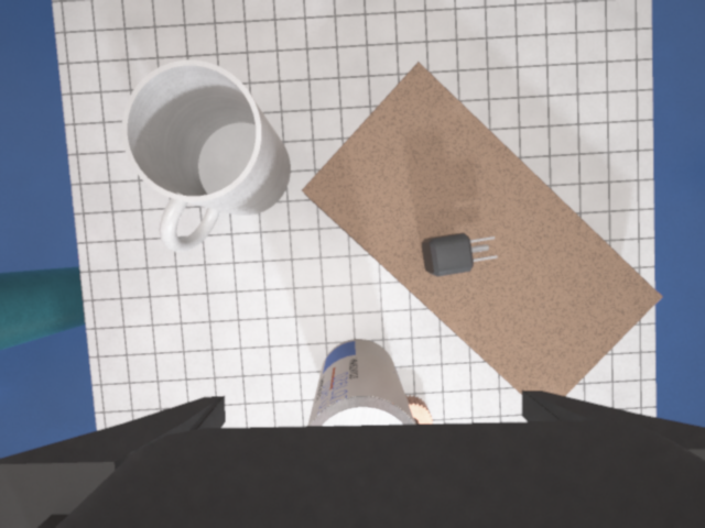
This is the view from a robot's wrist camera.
1. Figure out whether the spot at pixel <563, 307> or the charger located at <452, 253> is nearer the camera.
A: the spot at pixel <563, 307>
B: the charger located at <452, 253>
B: the charger located at <452, 253>
2. Figure out whether the box located at <479, 193> or the mug located at <203, 146> is nearer the camera.
A: the box
B: the mug
A: the box
3. Figure out whether the spot at pixel <692, 63> or the spot at pixel <626, 73> is nearer the camera.
A: the spot at pixel <692, 63>
B: the spot at pixel <626, 73>
B: the spot at pixel <626, 73>
4. Quick one: depth of the spot at pixel <451, 59>?
A: 17 centimetres
B: 29 centimetres
B: 29 centimetres
5. Find the depth of the spot at pixel <394, 4>.
A: 44 centimetres
B: 68 centimetres
C: 29 centimetres
C: 29 centimetres
6. So how far away from us is the spot at pixel <101, 358> in this picture?
A: 120 centimetres
B: 238 centimetres
C: 60 centimetres
D: 30 centimetres
D: 30 centimetres
7. Determine whether the spot at pixel <99, 114> is located at a distance greater than 60 centimetres from the camera.
A: Yes
B: No
B: No
